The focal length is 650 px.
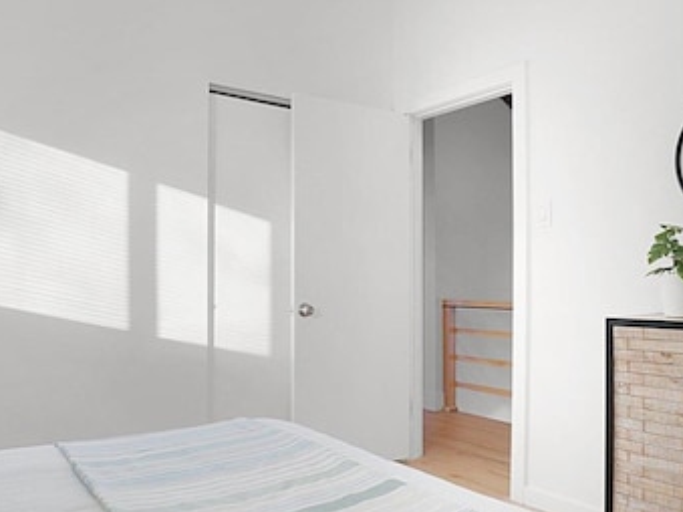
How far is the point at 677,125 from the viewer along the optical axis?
2434 mm

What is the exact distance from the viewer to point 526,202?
118 inches

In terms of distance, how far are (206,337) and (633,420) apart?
6.87 feet

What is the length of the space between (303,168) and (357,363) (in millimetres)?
1090

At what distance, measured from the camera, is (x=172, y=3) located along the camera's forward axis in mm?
3400

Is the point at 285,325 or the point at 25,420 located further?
the point at 285,325

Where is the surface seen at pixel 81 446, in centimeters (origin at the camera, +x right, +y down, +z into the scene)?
(-67, 49, 165)

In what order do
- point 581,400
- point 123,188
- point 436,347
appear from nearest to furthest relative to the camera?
point 581,400 < point 123,188 < point 436,347

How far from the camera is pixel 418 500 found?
120 cm

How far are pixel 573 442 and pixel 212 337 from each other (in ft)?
6.05

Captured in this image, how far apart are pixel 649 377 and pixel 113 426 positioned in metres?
2.41

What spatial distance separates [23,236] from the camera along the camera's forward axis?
302 cm

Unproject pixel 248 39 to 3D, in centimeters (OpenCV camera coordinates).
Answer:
(-49, -115, 356)

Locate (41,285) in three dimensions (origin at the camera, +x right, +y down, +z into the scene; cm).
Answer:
(-140, 14, 305)

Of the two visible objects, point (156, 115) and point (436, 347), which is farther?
point (436, 347)

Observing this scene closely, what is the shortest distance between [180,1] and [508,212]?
3.09m

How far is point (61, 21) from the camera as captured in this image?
125 inches

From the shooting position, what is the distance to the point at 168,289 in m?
3.30

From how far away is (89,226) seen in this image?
124 inches

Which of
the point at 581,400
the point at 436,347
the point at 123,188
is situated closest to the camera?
the point at 581,400

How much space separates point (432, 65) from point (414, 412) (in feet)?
6.41

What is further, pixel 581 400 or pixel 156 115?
pixel 156 115

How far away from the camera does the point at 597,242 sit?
267 centimetres
